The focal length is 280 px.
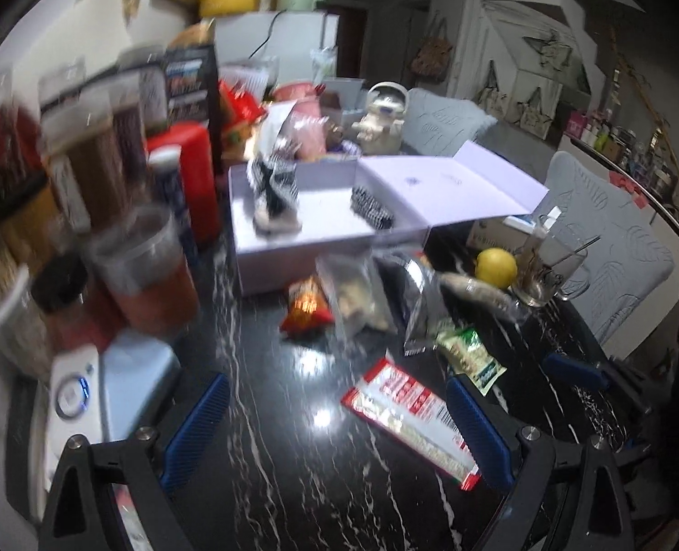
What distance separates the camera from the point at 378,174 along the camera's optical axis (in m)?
0.417

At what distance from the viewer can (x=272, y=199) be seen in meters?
0.340

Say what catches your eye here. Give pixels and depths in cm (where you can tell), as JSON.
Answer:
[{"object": "silvery bag", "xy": [411, 297], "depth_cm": 26.7}, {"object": "lemon", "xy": [496, 268], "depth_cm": 31.0}, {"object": "orange snack bag", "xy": [307, 306], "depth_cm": 24.4}, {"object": "red-and-white packet", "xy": [409, 415], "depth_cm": 20.1}, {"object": "clear bag", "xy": [355, 292]}, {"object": "open lilac box", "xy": [318, 243], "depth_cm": 27.7}]

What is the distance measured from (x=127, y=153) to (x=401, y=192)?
33.8 centimetres

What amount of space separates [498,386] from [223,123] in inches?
20.15

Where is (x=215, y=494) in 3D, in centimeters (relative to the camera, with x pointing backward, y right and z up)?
(-14.2, -9.1, -15.8)

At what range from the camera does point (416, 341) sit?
258 millimetres

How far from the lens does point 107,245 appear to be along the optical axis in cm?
15.8

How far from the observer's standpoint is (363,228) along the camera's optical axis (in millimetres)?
395

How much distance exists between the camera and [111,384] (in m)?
0.157

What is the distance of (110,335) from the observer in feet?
0.607

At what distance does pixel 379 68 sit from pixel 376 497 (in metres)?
3.896

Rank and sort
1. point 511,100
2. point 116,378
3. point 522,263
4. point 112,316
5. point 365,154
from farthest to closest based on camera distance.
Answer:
point 511,100, point 365,154, point 522,263, point 112,316, point 116,378

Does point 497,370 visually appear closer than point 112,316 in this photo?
No

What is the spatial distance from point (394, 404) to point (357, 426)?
0.117ft

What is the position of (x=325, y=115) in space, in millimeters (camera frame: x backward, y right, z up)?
(-610, -32, 397)

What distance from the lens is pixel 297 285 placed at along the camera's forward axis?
0.273m

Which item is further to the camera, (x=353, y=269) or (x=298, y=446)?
(x=353, y=269)
